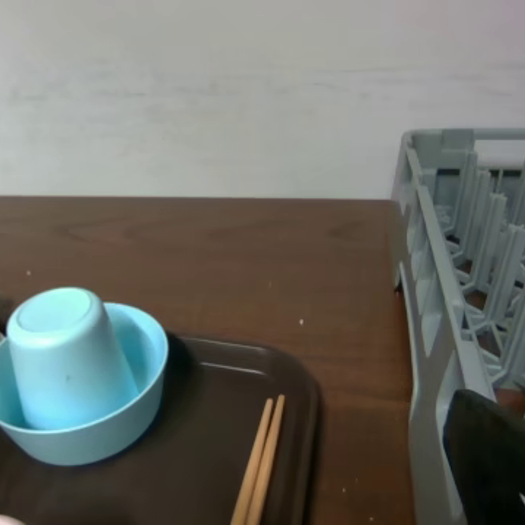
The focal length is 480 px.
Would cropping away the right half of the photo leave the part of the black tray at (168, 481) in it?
yes

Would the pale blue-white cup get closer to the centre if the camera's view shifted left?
yes

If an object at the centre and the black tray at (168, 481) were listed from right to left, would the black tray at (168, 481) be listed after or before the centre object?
after

